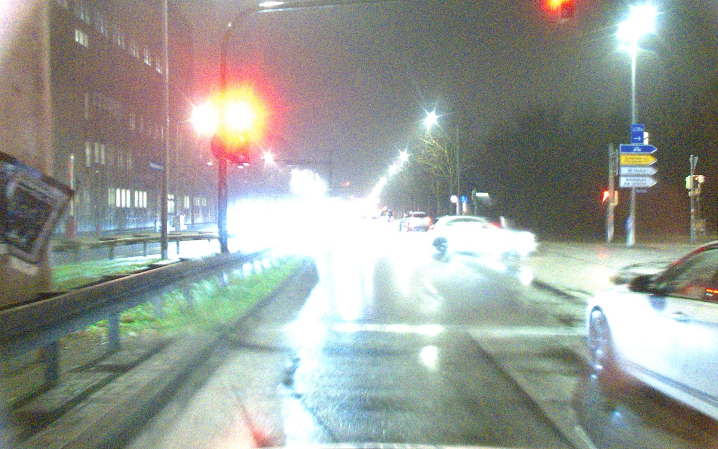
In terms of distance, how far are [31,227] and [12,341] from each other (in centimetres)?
188

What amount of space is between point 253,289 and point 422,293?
3586mm

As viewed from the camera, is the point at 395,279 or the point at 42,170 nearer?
the point at 42,170

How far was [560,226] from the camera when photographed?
5403cm

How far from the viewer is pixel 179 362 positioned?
5945mm

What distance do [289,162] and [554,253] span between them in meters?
28.7

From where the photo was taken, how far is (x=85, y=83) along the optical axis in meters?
51.7

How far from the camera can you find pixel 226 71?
12.1 meters

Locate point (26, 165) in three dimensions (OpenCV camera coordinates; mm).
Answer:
(-2957, -465, 5282)

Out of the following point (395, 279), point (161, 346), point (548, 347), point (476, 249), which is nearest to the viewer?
point (161, 346)

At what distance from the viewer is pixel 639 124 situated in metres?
29.0

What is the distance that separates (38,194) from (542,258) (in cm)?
1891

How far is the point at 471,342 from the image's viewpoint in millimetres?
7665

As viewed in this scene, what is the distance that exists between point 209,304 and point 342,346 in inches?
96.6

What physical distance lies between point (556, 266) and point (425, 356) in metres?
13.1

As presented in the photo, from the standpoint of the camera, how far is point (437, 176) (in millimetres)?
56381

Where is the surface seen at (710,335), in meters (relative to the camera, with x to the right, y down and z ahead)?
(2.47, 0.78, 4.32)

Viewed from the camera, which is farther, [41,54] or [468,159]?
[468,159]

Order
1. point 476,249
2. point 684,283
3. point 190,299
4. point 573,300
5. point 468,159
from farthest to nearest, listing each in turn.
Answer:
point 468,159 → point 476,249 → point 573,300 → point 190,299 → point 684,283

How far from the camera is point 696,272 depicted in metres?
4.80

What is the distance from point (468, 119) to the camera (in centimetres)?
5921

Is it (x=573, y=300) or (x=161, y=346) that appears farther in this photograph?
(x=573, y=300)

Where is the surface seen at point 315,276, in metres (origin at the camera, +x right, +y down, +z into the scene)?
(-1.31, 1.39, 15.89)
